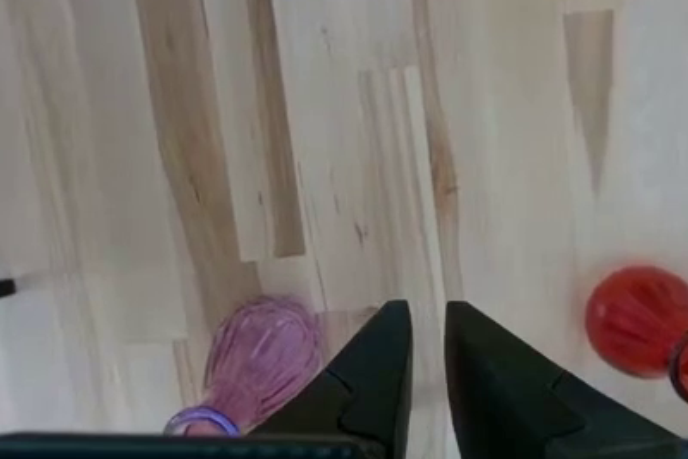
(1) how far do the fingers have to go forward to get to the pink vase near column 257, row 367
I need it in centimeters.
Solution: 21.7 cm
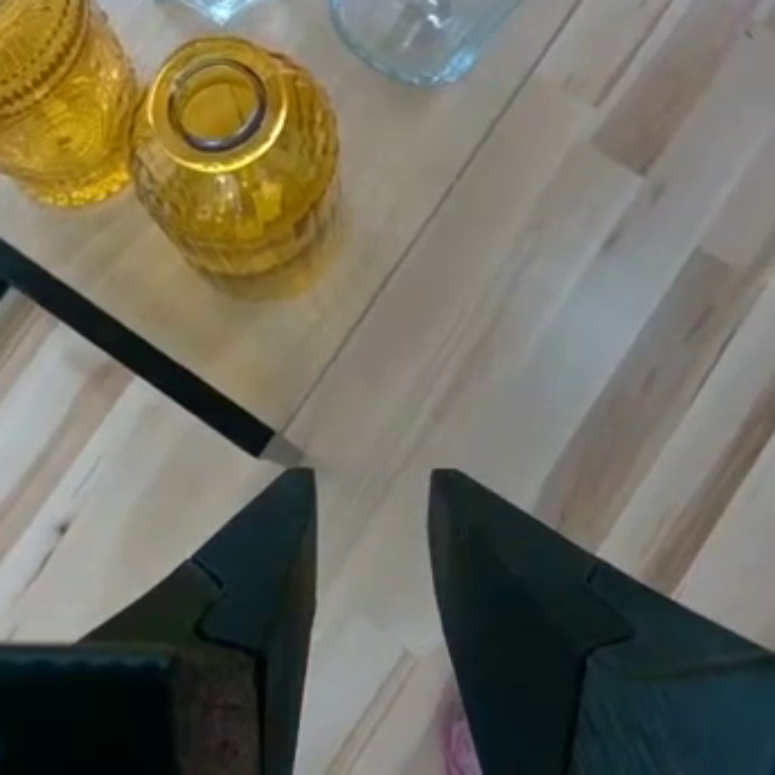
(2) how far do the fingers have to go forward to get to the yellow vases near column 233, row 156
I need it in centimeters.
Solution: 9.4 cm
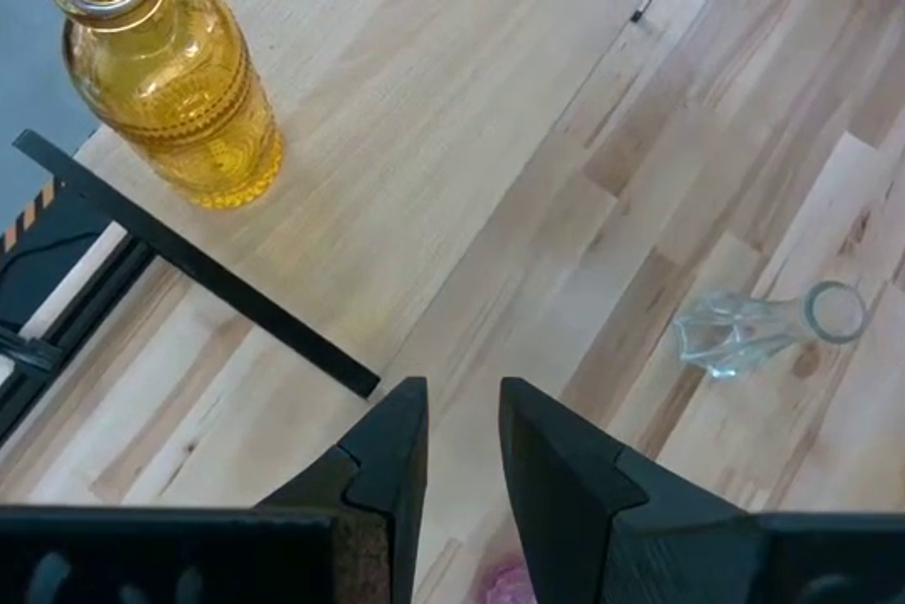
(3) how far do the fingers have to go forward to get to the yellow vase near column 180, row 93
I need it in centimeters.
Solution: 11.3 cm
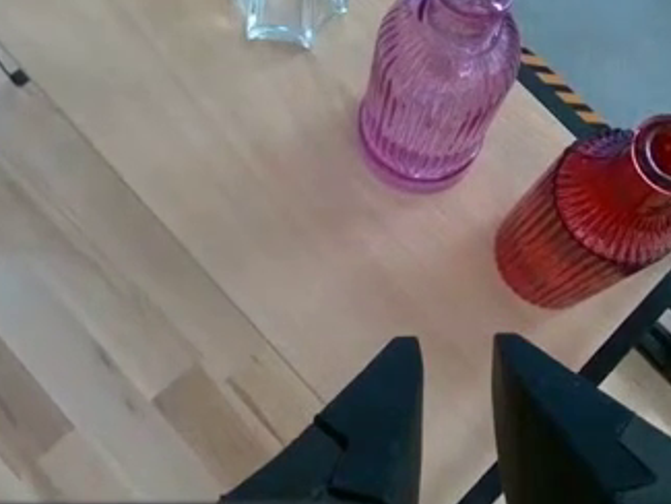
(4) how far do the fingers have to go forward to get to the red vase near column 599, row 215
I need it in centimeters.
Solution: 14.3 cm
